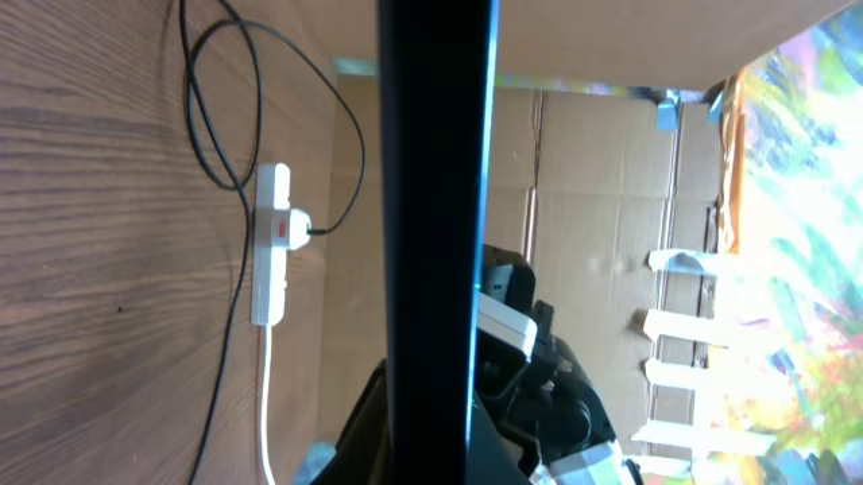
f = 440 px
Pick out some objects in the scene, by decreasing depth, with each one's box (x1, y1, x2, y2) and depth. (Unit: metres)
- cardboard panel: [534, 191, 662, 453], 0.959 m
- colorful painting: [707, 5, 863, 484], 0.953 m
- cardboard panel: [651, 104, 721, 459], 0.947 m
- cardboard panel: [538, 93, 674, 198], 0.947 m
- cardboard panel: [301, 0, 854, 89], 0.726 m
- white power plug: [251, 163, 311, 326], 0.535 m

